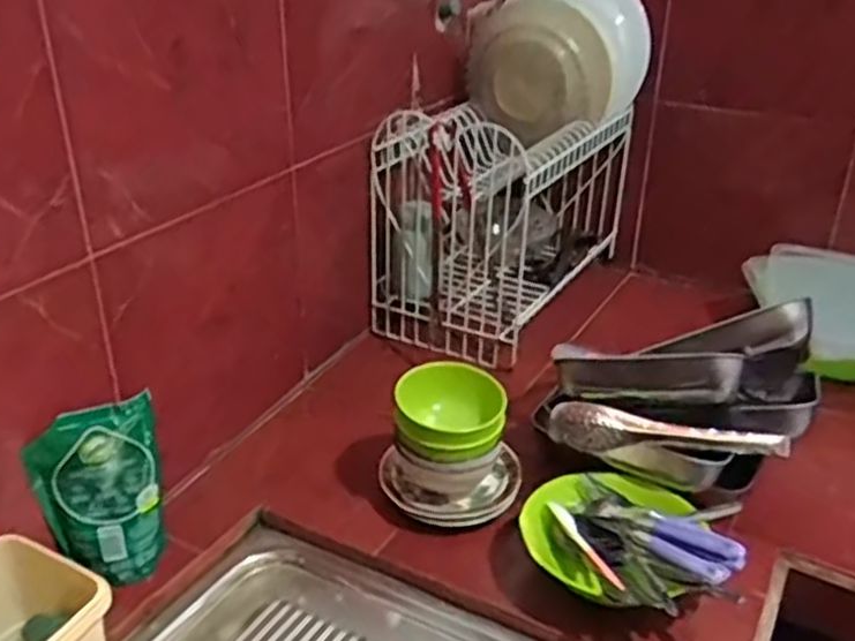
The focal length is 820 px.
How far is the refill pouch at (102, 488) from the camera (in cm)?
73.1
